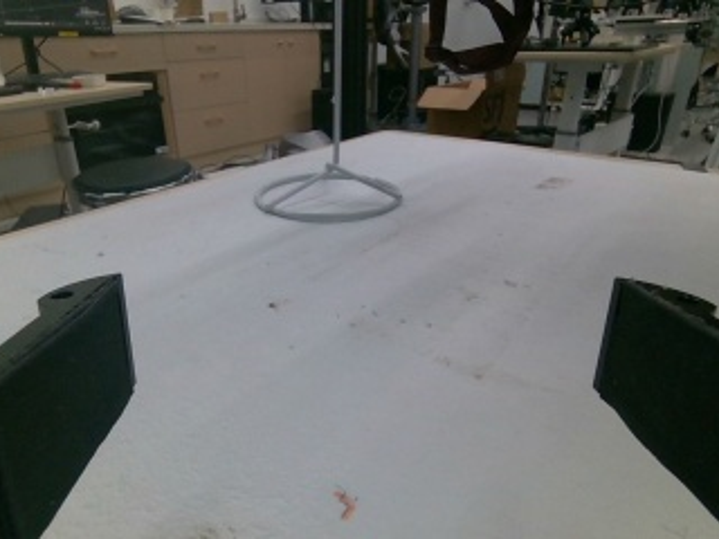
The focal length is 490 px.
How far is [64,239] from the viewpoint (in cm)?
36.6

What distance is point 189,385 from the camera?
217 mm

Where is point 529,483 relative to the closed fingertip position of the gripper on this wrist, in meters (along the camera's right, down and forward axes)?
(0.060, 0.068, 0.063)

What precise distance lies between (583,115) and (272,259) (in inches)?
88.69

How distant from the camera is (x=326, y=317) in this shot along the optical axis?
27.1cm

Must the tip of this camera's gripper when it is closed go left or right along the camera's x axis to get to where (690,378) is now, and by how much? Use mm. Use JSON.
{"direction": "right", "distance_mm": 43}

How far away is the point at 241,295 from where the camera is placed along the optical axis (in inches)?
11.48

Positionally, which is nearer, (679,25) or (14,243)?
(14,243)

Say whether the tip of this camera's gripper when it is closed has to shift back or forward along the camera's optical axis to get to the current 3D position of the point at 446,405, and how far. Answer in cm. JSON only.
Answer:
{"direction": "forward", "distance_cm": 9.7}

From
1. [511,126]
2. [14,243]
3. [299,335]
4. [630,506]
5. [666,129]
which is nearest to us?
[630,506]

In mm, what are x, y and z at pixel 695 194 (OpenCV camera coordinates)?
(313, -71, 485)

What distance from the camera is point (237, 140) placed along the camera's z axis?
3.034 m

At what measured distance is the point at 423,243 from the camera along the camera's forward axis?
1.210 ft

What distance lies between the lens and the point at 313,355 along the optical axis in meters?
0.240

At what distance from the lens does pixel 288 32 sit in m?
3.074

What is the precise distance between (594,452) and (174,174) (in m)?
1.235

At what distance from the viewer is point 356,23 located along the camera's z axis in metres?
2.184

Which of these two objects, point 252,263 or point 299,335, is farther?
point 252,263

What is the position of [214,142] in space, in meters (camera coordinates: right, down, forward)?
(-0.892, -0.778, 2.920)

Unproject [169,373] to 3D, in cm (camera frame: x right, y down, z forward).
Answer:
(-9.0, 4.9, 22.3)

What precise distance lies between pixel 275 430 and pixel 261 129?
316.6cm

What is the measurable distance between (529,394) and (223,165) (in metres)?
3.001

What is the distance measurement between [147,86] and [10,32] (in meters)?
0.472

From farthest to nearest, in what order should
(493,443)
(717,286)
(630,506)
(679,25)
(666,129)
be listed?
(666,129) → (679,25) → (717,286) → (493,443) → (630,506)

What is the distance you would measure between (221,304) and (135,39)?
2624 mm

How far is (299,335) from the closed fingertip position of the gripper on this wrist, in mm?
147

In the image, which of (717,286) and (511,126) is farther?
(511,126)
